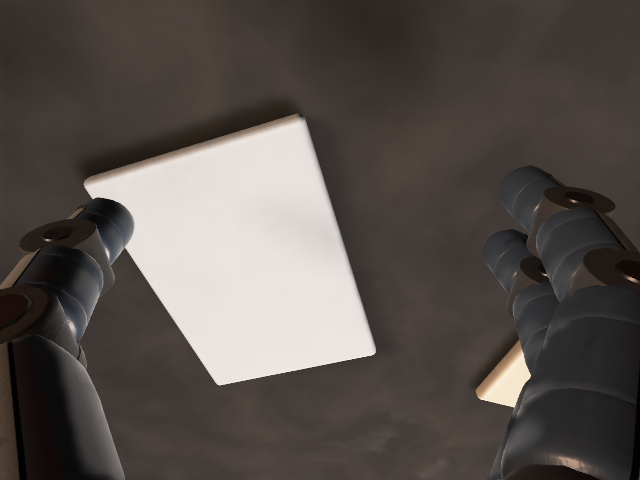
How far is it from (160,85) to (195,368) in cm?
16.4

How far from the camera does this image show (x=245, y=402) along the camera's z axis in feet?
0.821

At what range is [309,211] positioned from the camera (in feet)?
0.548

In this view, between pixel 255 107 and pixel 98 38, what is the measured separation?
61 millimetres

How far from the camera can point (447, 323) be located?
0.698 feet

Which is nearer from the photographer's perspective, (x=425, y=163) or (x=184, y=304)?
(x=425, y=163)

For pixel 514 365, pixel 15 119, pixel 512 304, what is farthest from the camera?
pixel 514 365

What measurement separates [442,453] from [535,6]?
283mm

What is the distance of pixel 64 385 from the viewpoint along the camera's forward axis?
63 millimetres

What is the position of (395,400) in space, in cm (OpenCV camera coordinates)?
(5.0, 10.6, 24.9)

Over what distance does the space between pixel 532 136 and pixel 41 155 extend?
0.208 meters

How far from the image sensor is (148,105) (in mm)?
151

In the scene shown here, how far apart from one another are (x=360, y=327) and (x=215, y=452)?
0.553ft

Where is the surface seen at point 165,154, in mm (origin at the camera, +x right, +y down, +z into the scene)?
(-64, -35, 157)

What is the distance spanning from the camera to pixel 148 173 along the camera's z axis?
0.158 meters

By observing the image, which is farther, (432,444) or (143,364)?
(432,444)

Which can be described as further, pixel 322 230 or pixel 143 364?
pixel 143 364

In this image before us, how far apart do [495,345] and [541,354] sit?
0.179 meters

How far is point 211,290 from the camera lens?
190 millimetres

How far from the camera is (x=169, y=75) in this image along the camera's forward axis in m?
0.145

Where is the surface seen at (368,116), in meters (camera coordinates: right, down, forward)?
(0.020, -0.050, 0.153)

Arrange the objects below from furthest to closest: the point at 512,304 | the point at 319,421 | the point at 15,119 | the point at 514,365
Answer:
1. the point at 319,421
2. the point at 514,365
3. the point at 15,119
4. the point at 512,304

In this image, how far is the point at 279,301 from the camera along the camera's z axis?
194 millimetres
